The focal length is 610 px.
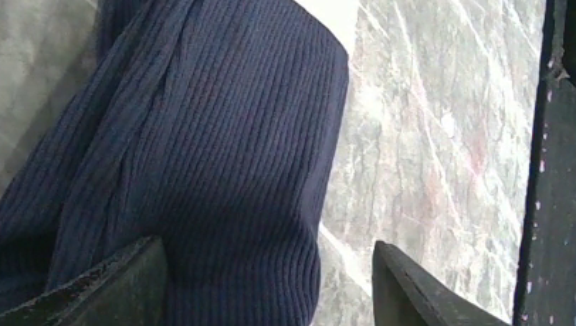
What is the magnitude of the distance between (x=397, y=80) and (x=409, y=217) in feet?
0.171

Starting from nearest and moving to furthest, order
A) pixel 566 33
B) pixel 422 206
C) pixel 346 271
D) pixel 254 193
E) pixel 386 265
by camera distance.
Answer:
pixel 386 265 → pixel 254 193 → pixel 346 271 → pixel 422 206 → pixel 566 33

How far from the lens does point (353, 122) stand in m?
0.213

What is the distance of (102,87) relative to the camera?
13.0 cm

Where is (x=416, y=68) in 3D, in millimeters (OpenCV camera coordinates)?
(50, -37, 240)

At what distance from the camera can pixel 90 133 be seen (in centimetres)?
12.9

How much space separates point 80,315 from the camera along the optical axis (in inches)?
3.67

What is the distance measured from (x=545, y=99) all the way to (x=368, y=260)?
0.161m

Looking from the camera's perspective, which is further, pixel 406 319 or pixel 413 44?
pixel 413 44

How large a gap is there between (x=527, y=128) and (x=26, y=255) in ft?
0.820

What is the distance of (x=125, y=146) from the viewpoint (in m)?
0.123

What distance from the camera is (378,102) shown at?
222 millimetres

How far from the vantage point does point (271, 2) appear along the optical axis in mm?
146

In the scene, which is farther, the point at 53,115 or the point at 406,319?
the point at 53,115

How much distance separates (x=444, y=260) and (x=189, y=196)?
0.456 ft

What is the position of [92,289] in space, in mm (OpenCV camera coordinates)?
(-34, 22, 105)

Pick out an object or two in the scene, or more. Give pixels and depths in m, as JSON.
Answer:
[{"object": "cloth", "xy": [229, 122], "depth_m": 0.146}, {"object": "waistband", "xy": [268, 16], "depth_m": 0.146}]

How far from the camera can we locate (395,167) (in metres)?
0.227
